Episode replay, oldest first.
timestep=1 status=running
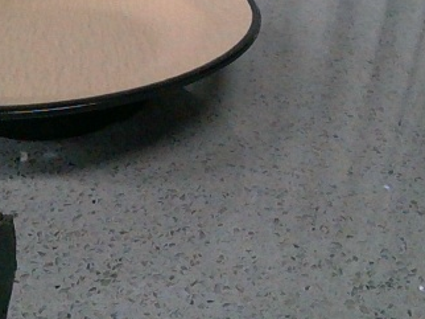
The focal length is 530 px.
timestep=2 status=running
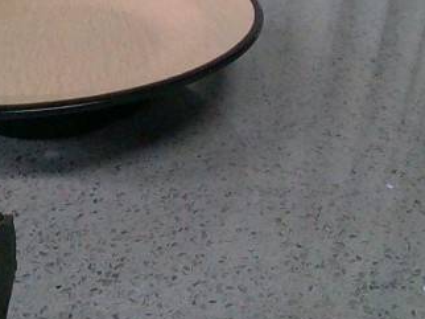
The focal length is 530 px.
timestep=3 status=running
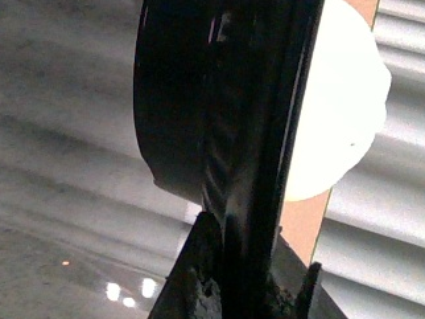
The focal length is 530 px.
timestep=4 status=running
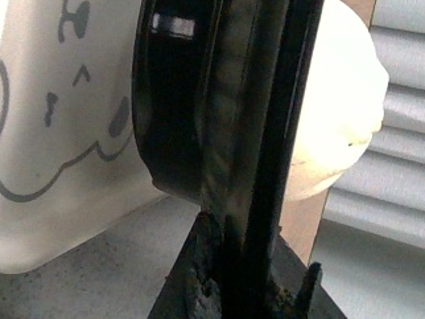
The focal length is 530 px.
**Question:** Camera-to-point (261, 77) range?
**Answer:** The depth is 6.9 cm.

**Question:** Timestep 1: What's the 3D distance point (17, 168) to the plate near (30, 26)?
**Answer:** Roughly 11.7 cm in a straight line.

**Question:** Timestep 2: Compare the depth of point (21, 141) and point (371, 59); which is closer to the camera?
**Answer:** Point (21, 141) is in front.

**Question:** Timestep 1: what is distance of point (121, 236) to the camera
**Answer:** Around 20.1 cm.

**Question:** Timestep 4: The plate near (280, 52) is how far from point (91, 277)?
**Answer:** Around 18.7 cm.

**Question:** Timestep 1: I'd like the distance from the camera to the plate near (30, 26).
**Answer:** It's roughly 30.8 cm from the lens.

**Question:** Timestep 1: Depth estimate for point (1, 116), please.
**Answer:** The camera is 17.9 cm from point (1, 116).

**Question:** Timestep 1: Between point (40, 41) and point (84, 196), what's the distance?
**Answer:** About 12.6 cm.

